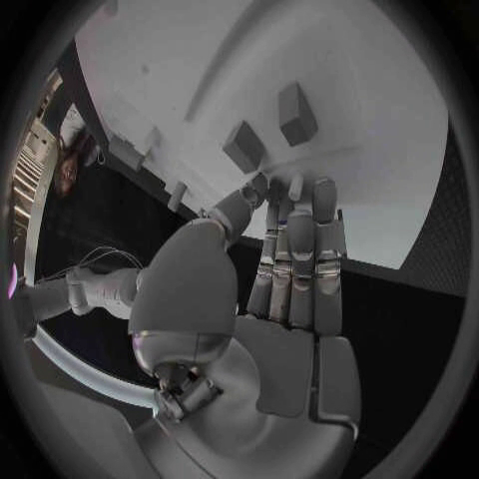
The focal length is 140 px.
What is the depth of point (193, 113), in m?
0.076
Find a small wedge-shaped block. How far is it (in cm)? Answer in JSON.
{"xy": [243, 145], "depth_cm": 6.6}
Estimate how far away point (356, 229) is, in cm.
10.2
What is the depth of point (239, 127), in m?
0.065
